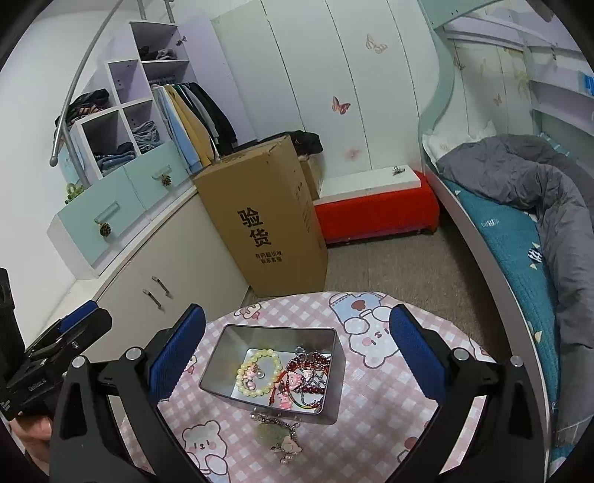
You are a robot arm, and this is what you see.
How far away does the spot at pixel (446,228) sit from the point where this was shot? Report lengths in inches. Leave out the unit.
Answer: 52.4
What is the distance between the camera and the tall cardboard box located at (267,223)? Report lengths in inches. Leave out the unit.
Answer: 42.2
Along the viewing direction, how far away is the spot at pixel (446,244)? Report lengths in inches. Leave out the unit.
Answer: 48.4
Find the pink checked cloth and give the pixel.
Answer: (375,401)
